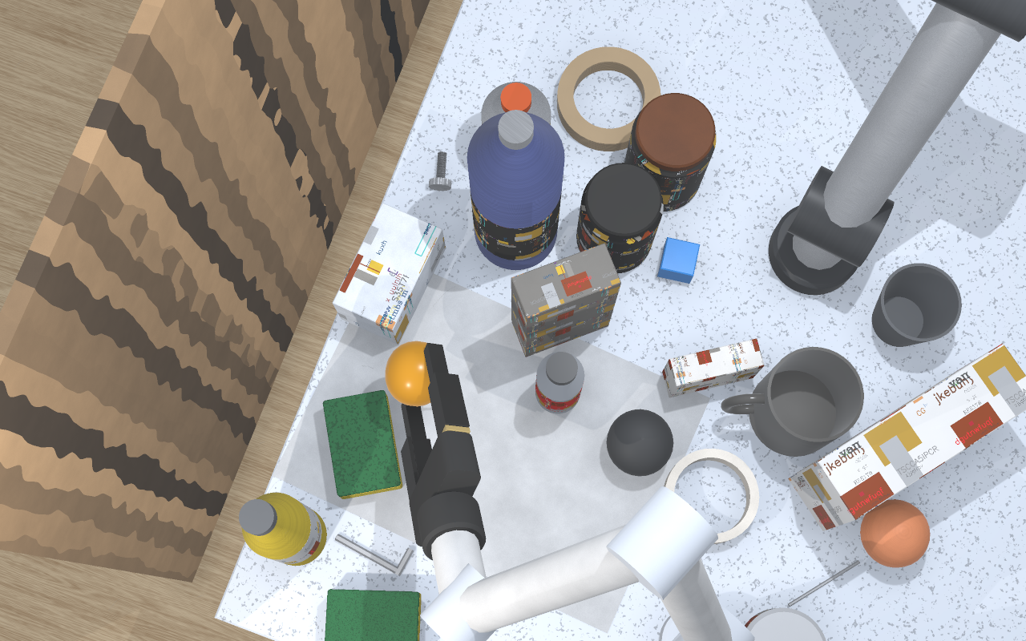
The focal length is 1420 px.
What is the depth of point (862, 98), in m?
1.53
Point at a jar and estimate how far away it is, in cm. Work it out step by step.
Pixel: (673, 145)
Endpoints: (631, 135), (707, 165)
Apparent size = sqrt((707 - 631)^2 + (165 - 135)^2) = 82 px
Real size ≈ 8.1 cm
Depth = focal length * real size / apparent size = 1420 * 8.1 / 82 = 140.3 cm
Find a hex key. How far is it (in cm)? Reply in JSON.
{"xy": [376, 558], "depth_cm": 141.8}
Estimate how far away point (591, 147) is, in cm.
151.3
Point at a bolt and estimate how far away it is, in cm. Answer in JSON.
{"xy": [440, 175], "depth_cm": 149.6}
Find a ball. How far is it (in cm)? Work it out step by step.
Pixel: (640, 442)
Endpoints: (640, 409), (640, 475)
Apparent size = 475 - 409 = 66 px
Real size ≈ 6.5 cm
Depth = focal length * real size / apparent size = 1420 * 6.5 / 66 = 139.8 cm
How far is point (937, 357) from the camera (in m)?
1.47
